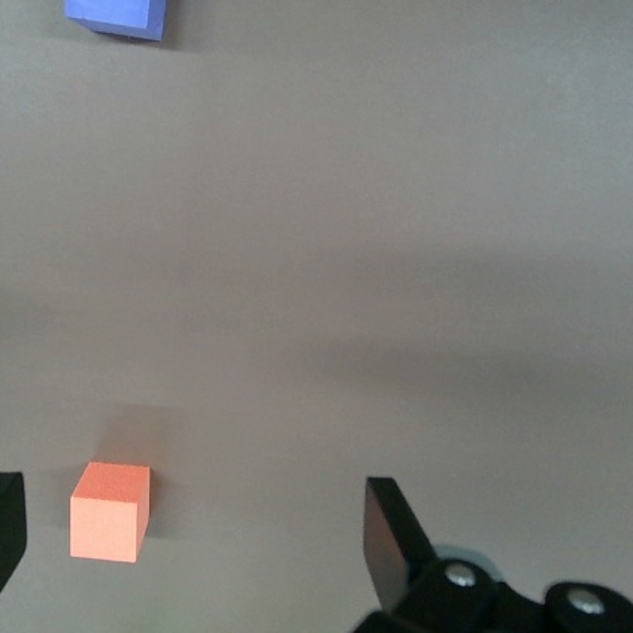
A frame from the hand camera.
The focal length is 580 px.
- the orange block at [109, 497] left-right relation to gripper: left
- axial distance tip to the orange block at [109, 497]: 333 millimetres
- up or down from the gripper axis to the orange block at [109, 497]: down
